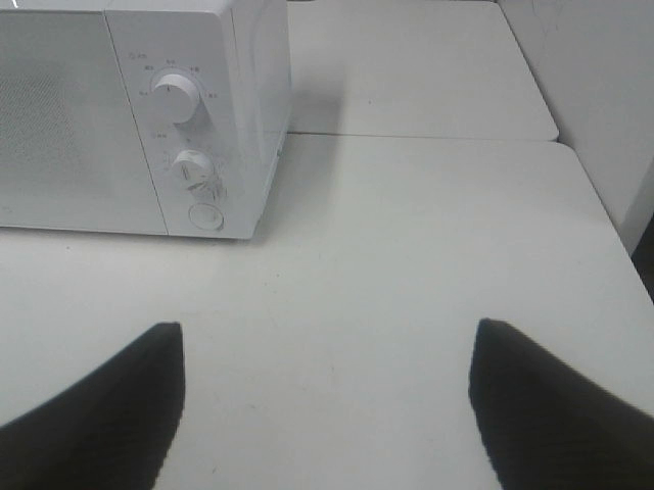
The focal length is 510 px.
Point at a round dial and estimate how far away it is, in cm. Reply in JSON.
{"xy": [191, 167], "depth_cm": 46.6}
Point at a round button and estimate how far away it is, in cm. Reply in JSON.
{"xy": [205, 216], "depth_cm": 52.6}
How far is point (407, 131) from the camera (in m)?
0.734
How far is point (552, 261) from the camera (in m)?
0.537
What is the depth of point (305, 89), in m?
0.835
